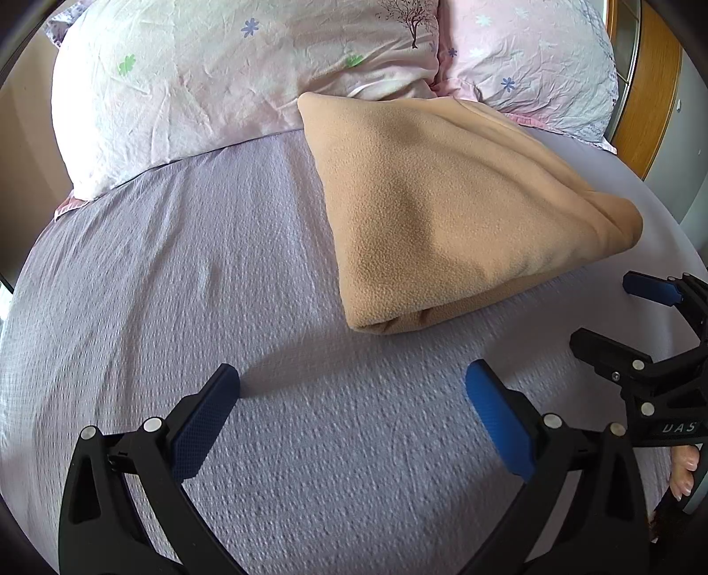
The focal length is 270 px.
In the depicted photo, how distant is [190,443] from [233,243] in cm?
12.7

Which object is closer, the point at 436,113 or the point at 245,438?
the point at 245,438

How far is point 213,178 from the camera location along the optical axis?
21.3 centimetres

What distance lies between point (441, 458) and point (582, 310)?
13.1cm

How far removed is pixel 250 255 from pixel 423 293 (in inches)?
4.12

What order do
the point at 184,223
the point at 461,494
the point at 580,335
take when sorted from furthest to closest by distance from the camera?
1. the point at 184,223
2. the point at 580,335
3. the point at 461,494

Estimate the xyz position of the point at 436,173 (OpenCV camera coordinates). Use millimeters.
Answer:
(38, -52, 112)

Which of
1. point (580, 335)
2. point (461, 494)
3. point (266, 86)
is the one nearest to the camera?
point (461, 494)

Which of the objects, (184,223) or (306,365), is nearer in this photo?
(306,365)

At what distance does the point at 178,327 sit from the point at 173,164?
213mm

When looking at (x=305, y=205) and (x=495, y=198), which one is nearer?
(x=495, y=198)

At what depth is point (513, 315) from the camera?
0.426 feet

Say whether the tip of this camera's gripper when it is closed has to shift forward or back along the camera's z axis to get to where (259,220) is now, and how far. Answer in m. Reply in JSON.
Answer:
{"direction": "forward", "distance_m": 0.043}

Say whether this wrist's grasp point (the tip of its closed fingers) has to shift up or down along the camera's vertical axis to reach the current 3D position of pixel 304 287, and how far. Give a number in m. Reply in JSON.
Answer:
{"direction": "up", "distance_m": 0.035}

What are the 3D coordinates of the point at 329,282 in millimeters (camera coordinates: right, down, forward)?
(-12, -3, 143)

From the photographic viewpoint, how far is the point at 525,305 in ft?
0.438

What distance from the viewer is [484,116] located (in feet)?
0.626

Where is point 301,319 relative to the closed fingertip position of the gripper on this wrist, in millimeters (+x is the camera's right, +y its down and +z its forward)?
(-24, -20, 0)

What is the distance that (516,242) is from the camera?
4.04 inches

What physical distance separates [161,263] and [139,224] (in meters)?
0.075

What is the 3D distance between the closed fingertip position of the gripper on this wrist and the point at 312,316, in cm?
2.9

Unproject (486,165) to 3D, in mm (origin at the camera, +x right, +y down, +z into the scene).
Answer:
(69, -64, 119)

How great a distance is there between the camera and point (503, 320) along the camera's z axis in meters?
0.129

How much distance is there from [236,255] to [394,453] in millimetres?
138

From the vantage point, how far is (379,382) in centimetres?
11.2

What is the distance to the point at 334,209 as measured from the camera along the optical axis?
117mm

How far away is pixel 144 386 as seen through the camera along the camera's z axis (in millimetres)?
105
